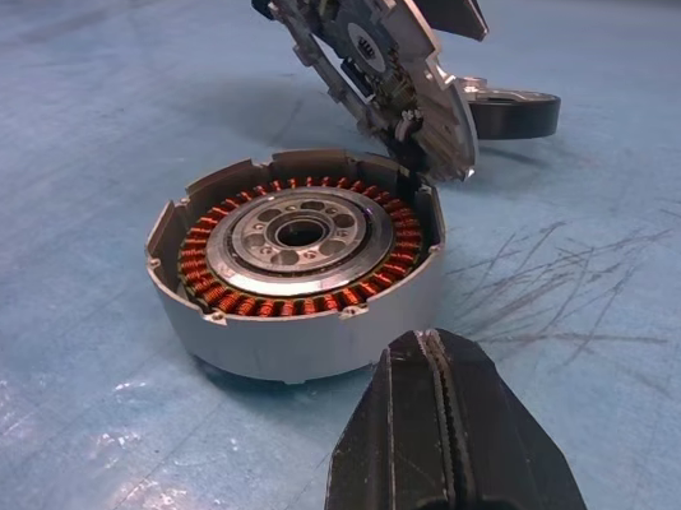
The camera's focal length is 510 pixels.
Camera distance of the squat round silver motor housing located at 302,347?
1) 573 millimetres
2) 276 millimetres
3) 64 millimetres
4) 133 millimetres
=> 4) 133 millimetres
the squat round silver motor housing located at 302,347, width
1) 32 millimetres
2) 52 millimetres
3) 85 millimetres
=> 3) 85 millimetres
